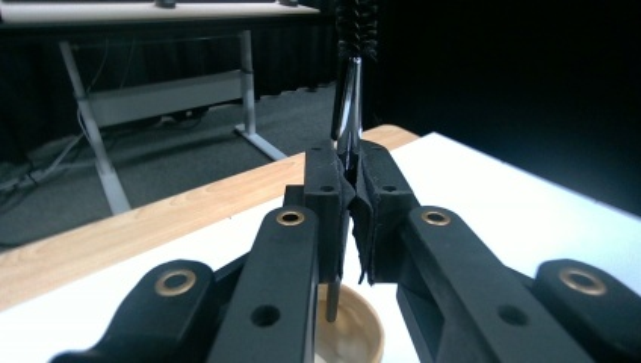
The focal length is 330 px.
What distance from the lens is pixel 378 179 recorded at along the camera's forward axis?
88mm

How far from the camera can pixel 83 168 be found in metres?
1.621

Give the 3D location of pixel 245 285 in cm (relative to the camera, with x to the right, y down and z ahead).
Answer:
(-1.3, 1.8, 5.6)

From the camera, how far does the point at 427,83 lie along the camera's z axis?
1084 mm

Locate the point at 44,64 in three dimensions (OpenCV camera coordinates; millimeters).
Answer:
(-1310, -558, 1546)

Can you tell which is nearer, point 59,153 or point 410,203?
point 410,203

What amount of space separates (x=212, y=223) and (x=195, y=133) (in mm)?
1723

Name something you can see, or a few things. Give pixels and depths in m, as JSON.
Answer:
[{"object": "slim black brush", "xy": [348, 97], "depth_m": 0.107}]

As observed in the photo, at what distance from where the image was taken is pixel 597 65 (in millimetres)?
683

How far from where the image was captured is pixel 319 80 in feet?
8.788

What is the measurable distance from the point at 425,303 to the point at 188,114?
7.301 ft

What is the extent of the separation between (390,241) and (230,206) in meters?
0.347

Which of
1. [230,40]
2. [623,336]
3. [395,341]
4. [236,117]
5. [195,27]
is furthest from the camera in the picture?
[236,117]

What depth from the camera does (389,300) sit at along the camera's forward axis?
288mm

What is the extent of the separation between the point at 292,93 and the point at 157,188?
1500mm

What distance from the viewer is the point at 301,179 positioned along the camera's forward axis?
46.9 centimetres

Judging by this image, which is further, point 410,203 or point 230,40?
point 230,40

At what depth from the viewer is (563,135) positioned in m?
0.762
